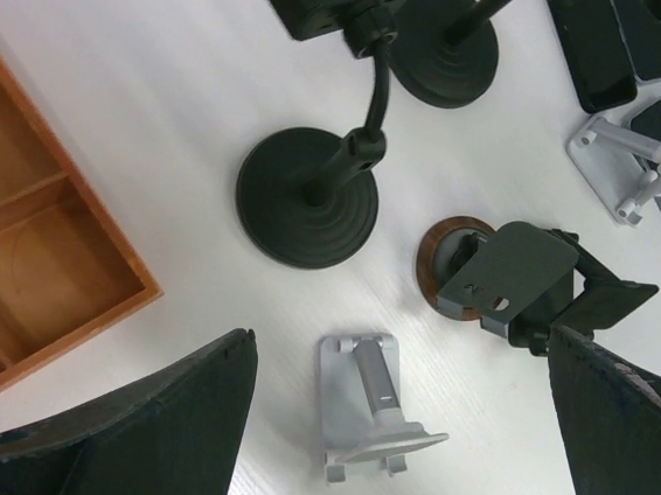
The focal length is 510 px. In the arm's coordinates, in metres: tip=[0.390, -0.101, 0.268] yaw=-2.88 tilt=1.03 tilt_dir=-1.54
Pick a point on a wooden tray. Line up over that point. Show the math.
Wooden tray: at (25, 272)
Spot straight below the gripper: (283, 332)
Error right in the picture: about -0.166 m
Error up in the picture: about 0.040 m
Picture right, in the arm's axes = (cos(yaw), sin(yaw)) = (cos(-2.88), sin(-2.88)) = (-0.966, -0.259)
Picture up, in the arm's axes = (-sin(yaw), cos(yaw)) = (0.259, -0.966)
Move = error right * picture right + error up * picture up = -0.166 * (-0.966, -0.259) + 0.040 * (0.259, -0.966) = (0.171, 0.004) m
New position = tip + move = (0.390, -0.101) + (0.171, 0.004) = (0.561, -0.097) m
Distance to move = sqrt(0.171^2 + 0.004^2) = 0.171 m
Already lined up (within 0.02 m)? 0.171 >= 0.02, so no
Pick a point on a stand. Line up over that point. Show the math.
Stand: at (444, 50)
Spot straight below the gripper: (283, 332)
Error right in the picture: about 0.130 m
Error up in the picture: about 0.244 m
Picture right, in the arm's axes = (cos(yaw), sin(yaw)) = (cos(-2.88), sin(-2.88)) = (-0.966, -0.259)
Picture up, in the arm's axes = (-sin(yaw), cos(yaw)) = (0.259, -0.966)
Move = error right * picture right + error up * picture up = 0.130 * (-0.966, -0.259) + 0.244 * (0.259, -0.966) = (-0.062, -0.269) m
New position = tip + move = (0.390, -0.101) + (-0.062, -0.269) = (0.328, -0.370) m
Distance to move = sqrt((-0.062)^2 + (-0.269)^2) = 0.276 m
Already lined up (within 0.02 m)? 0.276 >= 0.02, so no
